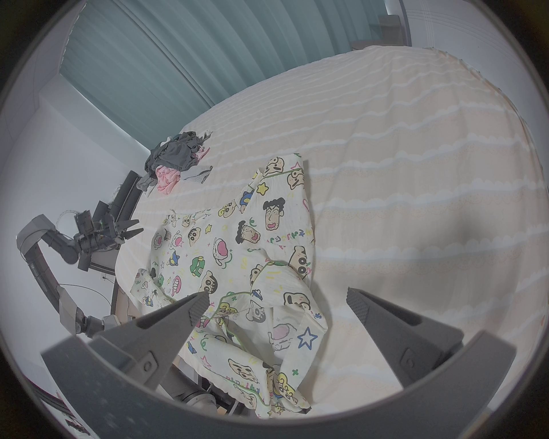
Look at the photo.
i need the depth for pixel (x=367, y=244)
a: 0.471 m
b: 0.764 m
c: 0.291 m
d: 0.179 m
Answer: d
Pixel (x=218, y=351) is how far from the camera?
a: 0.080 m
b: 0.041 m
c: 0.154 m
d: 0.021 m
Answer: c
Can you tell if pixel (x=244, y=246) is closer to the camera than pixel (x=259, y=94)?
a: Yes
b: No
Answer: a
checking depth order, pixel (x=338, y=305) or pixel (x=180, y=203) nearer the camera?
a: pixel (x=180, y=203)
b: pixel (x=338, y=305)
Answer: b
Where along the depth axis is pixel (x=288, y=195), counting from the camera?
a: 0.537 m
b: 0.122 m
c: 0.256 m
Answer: c
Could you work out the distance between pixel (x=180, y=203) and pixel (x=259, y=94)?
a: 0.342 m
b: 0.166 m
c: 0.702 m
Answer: c
